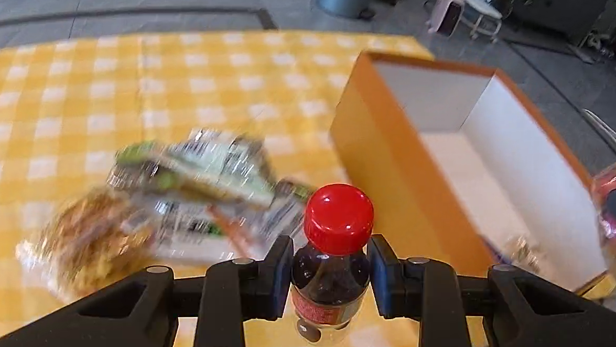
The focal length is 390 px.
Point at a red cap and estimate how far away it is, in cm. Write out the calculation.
Position in the image: (339, 219)
Endpoints: (304, 216), (373, 223)
Apparent span = √((373 − 304)² + (223 − 216)²) = 69 px
True span ≈ 2.1 cm
Distance from the camera = focal length × true span ÷ apparent span = 390 × 2.1 ÷ 69 = 11.9 cm
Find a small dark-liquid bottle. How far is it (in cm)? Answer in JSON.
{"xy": [331, 263], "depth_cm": 11.7}
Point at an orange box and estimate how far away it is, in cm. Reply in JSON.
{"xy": [388, 169], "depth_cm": 33.4}
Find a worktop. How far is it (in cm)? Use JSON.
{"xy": [18, 95], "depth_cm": 34.3}
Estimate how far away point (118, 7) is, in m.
1.308
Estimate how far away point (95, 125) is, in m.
0.355
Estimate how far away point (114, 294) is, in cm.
7.9
